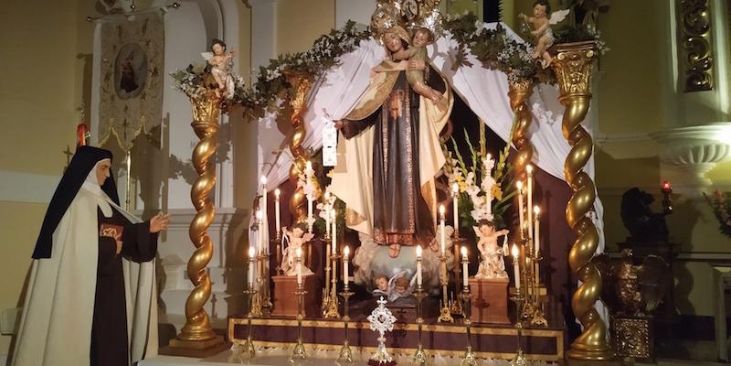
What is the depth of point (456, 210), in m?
3.816
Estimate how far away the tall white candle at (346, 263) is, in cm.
359.3
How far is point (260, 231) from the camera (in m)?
4.094
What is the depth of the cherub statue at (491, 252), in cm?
366.4
